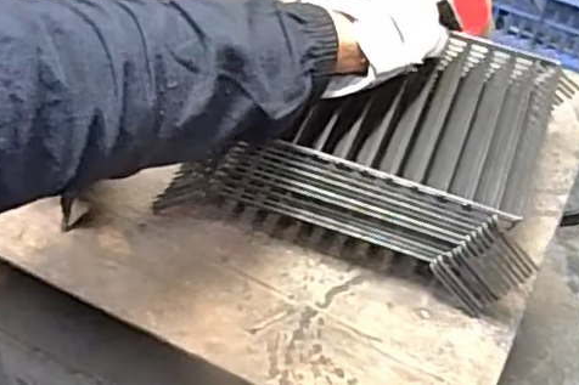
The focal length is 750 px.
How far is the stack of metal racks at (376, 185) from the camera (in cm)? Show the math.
Edge pixels: (184, 165), (533, 272)
Physical span ≈ 32.3 cm
Span in pixels = √((533 - 184)² + (272 - 165)²) = 365 px
Depth = focal length · physical span / span in pixels = 750 · 32.3 / 365 = 66.4 cm
